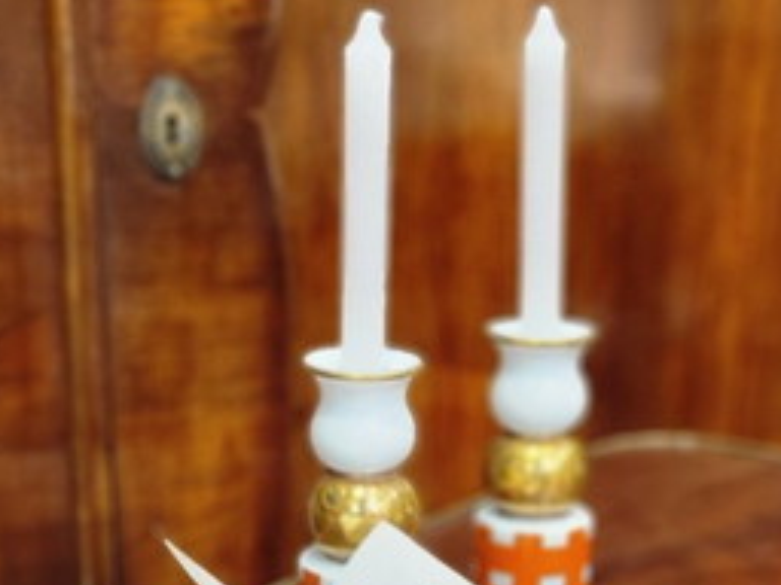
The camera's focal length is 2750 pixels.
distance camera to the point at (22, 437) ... 153 centimetres
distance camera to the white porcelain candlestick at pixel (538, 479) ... 133 centimetres
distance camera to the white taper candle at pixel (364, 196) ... 118 centimetres
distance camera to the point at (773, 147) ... 180 centimetres
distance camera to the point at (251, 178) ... 154 centimetres
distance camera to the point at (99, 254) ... 150 centimetres
